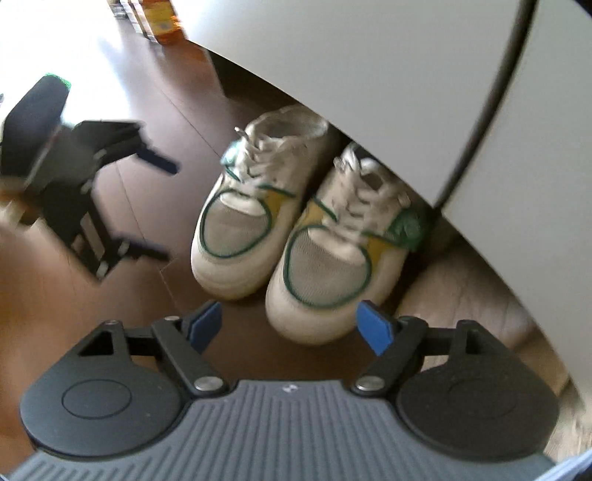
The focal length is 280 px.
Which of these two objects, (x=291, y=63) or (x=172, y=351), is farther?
(x=291, y=63)

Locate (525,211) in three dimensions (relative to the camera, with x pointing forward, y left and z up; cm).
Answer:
(10.1, -11.2, 1.9)

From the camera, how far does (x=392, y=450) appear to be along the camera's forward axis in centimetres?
3.7

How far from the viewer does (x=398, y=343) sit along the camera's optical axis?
0.260 feet

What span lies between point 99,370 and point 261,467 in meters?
0.050

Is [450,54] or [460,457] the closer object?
[460,457]

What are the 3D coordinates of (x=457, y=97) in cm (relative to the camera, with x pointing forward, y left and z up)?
(9.7, -7.3, 7.0)

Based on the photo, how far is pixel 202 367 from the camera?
6.5 centimetres

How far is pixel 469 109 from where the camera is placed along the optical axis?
0.313ft

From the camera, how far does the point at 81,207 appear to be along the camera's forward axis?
0.168 m

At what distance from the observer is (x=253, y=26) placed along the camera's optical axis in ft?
0.543

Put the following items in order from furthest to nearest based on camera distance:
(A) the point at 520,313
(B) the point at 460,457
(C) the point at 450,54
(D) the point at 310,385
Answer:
(A) the point at 520,313 > (C) the point at 450,54 > (D) the point at 310,385 > (B) the point at 460,457

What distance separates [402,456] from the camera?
0.117 ft

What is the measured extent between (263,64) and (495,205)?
0.680ft

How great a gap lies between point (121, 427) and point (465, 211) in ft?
0.581

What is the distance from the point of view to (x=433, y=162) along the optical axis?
0.136 metres

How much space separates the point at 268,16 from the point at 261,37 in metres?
0.026

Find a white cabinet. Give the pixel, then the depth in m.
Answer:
(370, 66), 0.124 m
